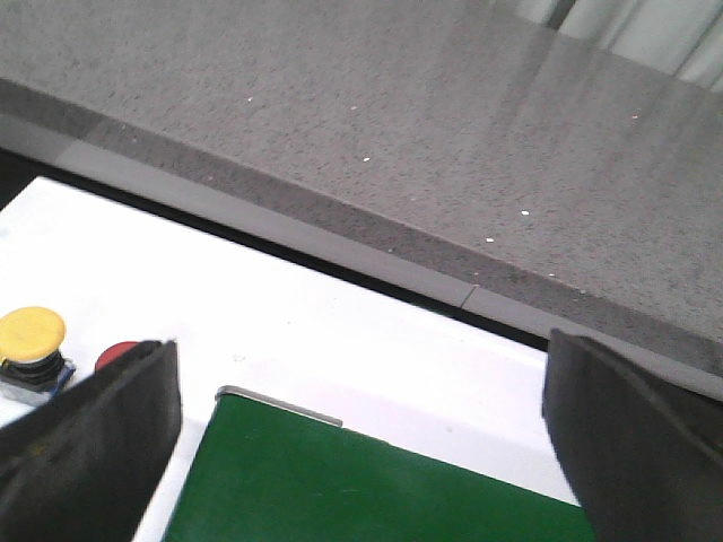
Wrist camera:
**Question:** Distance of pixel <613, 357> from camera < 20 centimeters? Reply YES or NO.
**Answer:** YES

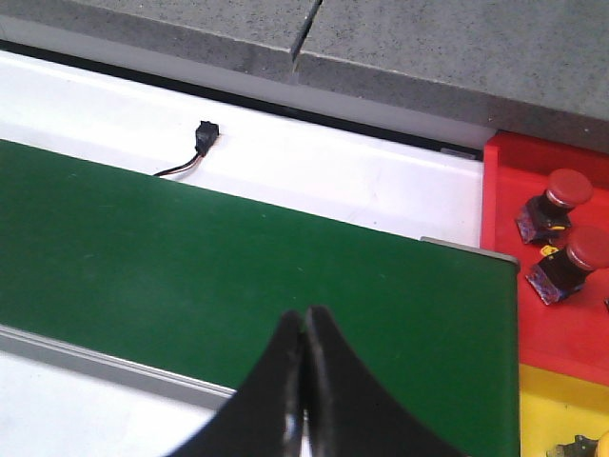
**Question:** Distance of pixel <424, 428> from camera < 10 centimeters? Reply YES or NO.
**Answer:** YES

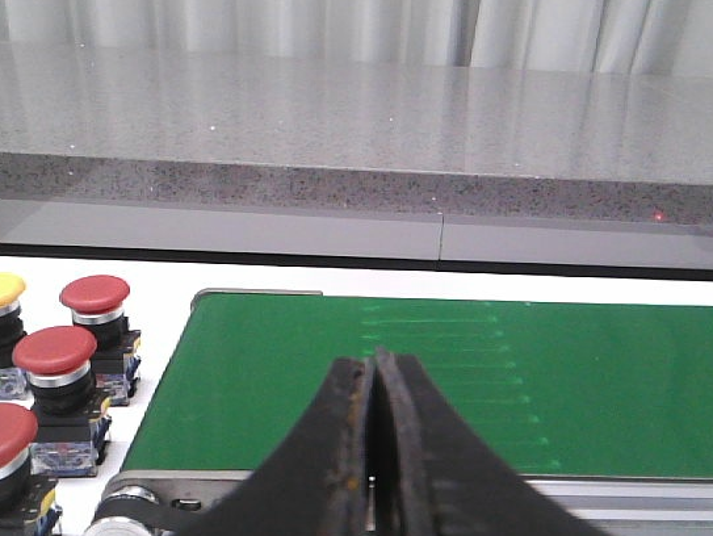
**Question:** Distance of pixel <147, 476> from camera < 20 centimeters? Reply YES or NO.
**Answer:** NO

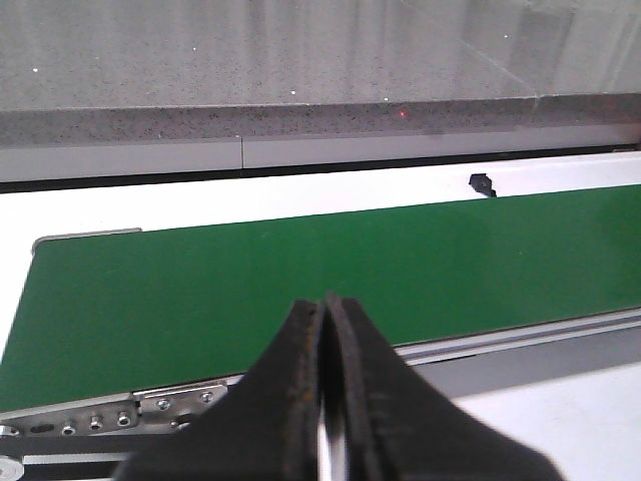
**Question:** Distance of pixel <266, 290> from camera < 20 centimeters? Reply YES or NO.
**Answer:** NO

